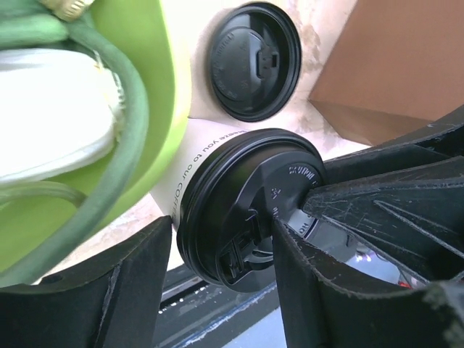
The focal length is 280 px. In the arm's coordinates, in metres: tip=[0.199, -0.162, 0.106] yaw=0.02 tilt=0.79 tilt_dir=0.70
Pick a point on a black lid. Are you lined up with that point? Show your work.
Black lid: pixel (255, 54)
Where the gripper would land if lowered straight down: (221, 223)
Gap right in the picture ≈ 0.102 m
Gap up in the picture ≈ 0.085 m
Picture right, in the arm's axes = (cos(yaw), sin(yaw)) = (cos(0.02), sin(0.02)) = (1.000, 0.020)
Picture up, in the arm's axes = (-sin(yaw), cos(yaw)) = (-0.020, 1.000)
Move = gap right × picture right + gap up × picture up = 0.102 × (1.000, 0.020) + 0.085 × (-0.020, 1.000) = (0.100, 0.087) m
New position = tip + move = (0.199, -0.162) + (0.100, 0.087) = (0.299, -0.075) m
Distance to move = √(0.100² + 0.087²) = 0.133 m
Lined up (within 0.02 m)? 0.133 ≥ 0.02, so no
